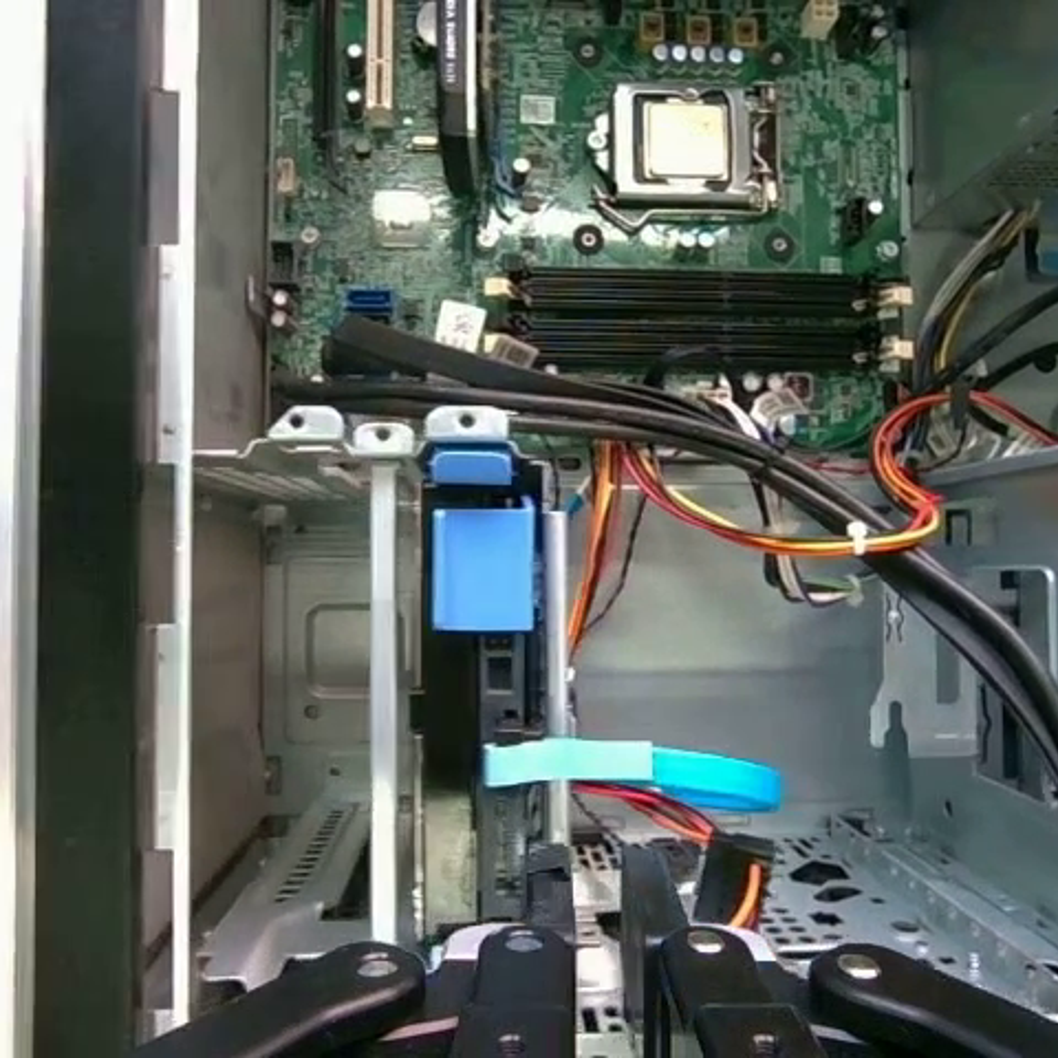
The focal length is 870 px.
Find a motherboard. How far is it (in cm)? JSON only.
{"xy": [613, 188], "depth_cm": 33.2}
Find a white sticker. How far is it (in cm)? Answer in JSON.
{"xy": [461, 325], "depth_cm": 26.2}
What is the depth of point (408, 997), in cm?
10.0
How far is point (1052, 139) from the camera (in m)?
0.28
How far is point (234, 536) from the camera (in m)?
0.29
